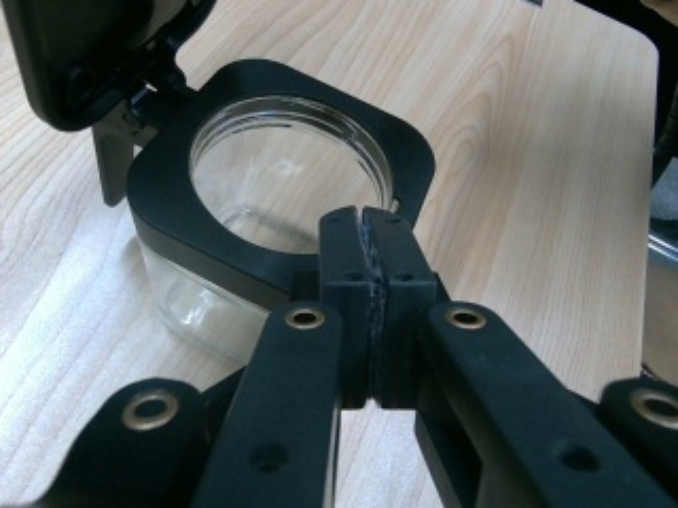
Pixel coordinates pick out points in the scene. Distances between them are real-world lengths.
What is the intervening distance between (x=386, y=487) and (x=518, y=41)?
334mm

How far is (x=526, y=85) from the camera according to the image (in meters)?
0.326

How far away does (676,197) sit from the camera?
1381 mm

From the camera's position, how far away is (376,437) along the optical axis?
0.584ft

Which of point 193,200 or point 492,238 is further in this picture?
point 492,238

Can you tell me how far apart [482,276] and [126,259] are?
165mm

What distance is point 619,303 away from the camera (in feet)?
0.794

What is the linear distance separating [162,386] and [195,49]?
0.828ft

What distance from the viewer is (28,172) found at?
20.0cm

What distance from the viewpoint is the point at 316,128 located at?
0.155 metres

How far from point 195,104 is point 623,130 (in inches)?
12.25

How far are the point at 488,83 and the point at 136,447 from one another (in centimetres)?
32.3

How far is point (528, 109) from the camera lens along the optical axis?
0.311 meters

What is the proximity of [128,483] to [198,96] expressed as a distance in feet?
0.380

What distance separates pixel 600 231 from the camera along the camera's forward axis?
0.874 ft

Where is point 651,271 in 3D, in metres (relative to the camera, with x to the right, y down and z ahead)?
(0.205, 0.012, 0.305)

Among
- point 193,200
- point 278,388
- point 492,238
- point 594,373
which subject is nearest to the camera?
point 278,388

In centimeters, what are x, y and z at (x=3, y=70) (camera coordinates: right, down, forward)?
(-17.0, -9.3, 22.6)

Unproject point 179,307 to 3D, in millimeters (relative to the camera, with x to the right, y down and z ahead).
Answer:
(-57, 19, 163)

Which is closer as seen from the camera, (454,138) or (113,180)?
(113,180)

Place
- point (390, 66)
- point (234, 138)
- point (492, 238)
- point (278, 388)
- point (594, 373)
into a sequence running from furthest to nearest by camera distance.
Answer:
point (390, 66), point (492, 238), point (594, 373), point (234, 138), point (278, 388)

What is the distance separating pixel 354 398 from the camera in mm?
86

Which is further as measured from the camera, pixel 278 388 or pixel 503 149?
pixel 503 149
